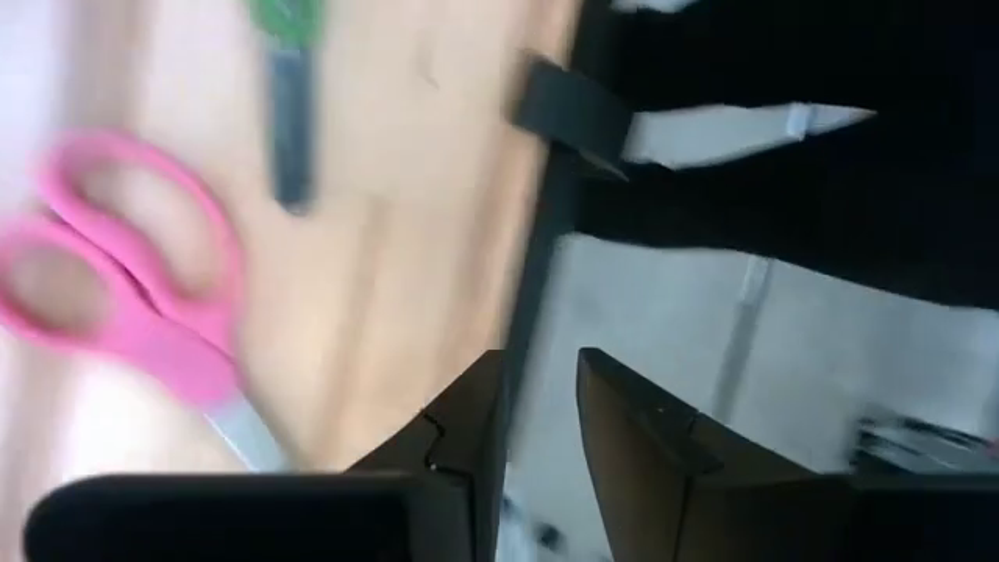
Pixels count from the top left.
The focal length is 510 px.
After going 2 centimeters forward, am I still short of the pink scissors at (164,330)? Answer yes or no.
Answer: yes
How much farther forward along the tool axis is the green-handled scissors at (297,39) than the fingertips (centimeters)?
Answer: About 6.7 centimeters, forward only.
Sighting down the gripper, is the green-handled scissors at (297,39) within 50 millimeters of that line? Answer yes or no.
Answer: no
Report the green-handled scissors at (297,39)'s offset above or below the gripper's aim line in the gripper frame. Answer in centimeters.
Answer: In gripper coordinates, the vertical correction needed to align with the green-handled scissors at (297,39) is 7.3 centimeters up.
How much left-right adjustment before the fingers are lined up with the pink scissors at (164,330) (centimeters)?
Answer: 10.7 centimeters to the left to line up with the pink scissors at (164,330).
